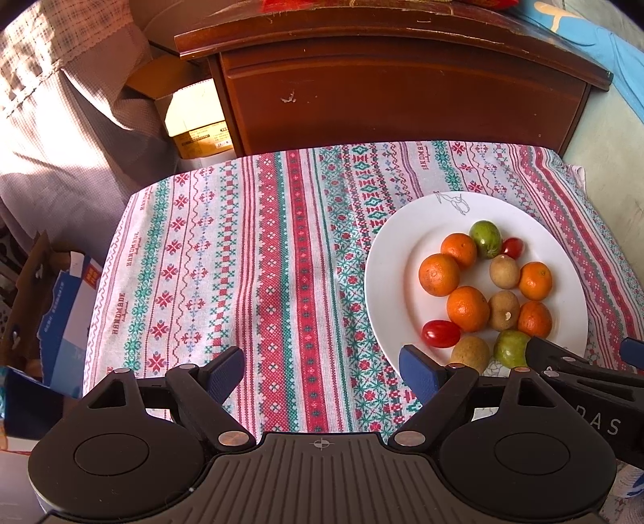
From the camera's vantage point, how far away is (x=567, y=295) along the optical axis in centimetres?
20.0

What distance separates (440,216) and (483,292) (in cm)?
7.8

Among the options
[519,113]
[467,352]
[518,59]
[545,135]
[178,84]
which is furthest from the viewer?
[178,84]

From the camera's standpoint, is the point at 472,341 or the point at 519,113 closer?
the point at 472,341

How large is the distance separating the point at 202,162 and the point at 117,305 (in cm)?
32.0

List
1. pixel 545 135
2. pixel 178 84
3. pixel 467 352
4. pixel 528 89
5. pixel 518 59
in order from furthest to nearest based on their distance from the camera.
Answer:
pixel 178 84 → pixel 545 135 → pixel 528 89 → pixel 518 59 → pixel 467 352

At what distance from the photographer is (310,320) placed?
21.9 centimetres

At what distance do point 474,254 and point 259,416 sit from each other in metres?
0.198

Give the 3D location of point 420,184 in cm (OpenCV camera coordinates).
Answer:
(9.9, -9.5, 28.2)

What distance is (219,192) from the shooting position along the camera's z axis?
0.287 metres

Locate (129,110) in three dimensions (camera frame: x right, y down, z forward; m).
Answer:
(-0.285, -0.248, 0.324)

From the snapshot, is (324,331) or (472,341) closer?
(472,341)

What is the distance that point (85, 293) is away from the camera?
38.2 centimetres

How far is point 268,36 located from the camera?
0.631ft

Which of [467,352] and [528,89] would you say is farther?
[528,89]

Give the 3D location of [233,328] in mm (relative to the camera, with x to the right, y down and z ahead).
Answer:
(-66, 37, 215)

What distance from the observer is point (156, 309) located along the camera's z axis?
231 mm

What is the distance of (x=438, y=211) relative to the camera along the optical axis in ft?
0.824

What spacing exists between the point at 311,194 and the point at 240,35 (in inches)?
6.67

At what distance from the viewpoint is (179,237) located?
0.271 metres

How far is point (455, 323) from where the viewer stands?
191 mm

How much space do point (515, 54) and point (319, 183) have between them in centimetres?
25.3

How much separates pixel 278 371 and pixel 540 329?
194 mm
